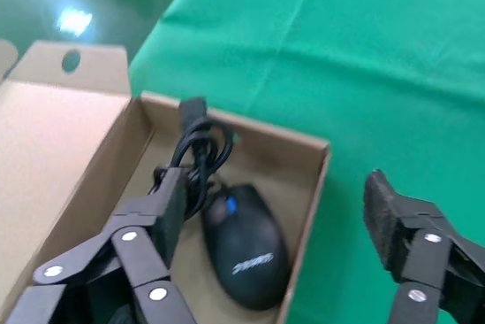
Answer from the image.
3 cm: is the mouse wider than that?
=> Yes
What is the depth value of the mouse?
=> It's roughly 29.6 cm from the lens.
